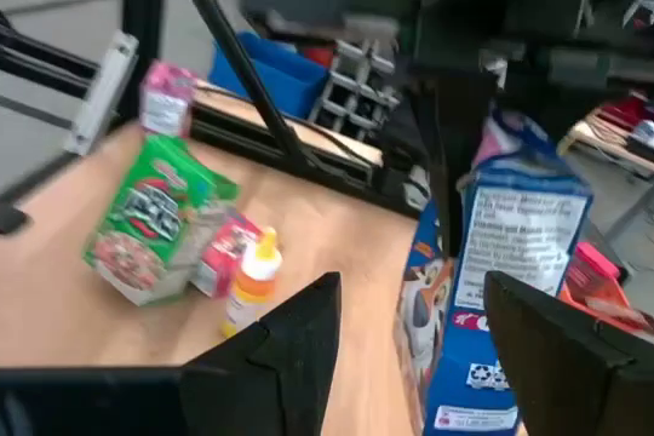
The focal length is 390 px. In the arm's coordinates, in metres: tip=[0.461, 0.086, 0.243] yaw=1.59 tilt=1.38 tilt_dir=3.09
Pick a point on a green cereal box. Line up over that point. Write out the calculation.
Green cereal box: at (166, 216)
Spot straight below the gripper: below the picture
Gap right in the picture ≈ -0.132 m
Gap up in the picture ≈ 0.177 m
Picture right, in the arm's axes = (cos(yaw), sin(yaw)) = (cos(1.59), sin(1.59)) = (-0.019, 1.000)
Picture up, in the arm's axes = (-sin(yaw), cos(yaw)) = (-1.000, -0.019)
Move = gap right * picture right + gap up * picture up = -0.132 * (-0.019, 1.000) + 0.177 * (-1.000, -0.019) = (-0.174, -0.135) m
New position = tip + move = (0.461, 0.086) + (-0.174, -0.135) = (0.287, -0.049) m
Distance to move = sqrt((-0.174)^2 + (-0.135)^2) = 0.220 m
Lined up already (within 0.02 m)? 0.220 >= 0.02, so no
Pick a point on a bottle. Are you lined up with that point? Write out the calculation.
Bottle: at (252, 290)
Spot straight below the gripper: below the picture
Gap right in the picture ≈ -0.050 m
Gap up in the picture ≈ 0.139 m
Picture right, in the arm's axes = (cos(yaw), sin(yaw)) = (cos(1.59), sin(1.59)) = (-0.019, 1.000)
Picture up, in the arm's axes = (-sin(yaw), cos(yaw)) = (-1.000, -0.019)
Move = gap right * picture right + gap up * picture up = -0.050 * (-0.019, 1.000) + 0.139 * (-1.000, -0.019) = (-0.138, -0.053) m
New position = tip + move = (0.461, 0.086) + (-0.138, -0.053) = (0.323, 0.033) m
Distance to move = sqrt((-0.138)^2 + (-0.053)^2) = 0.148 m
Lined up (within 0.02 m)? 0.148 >= 0.02, so no
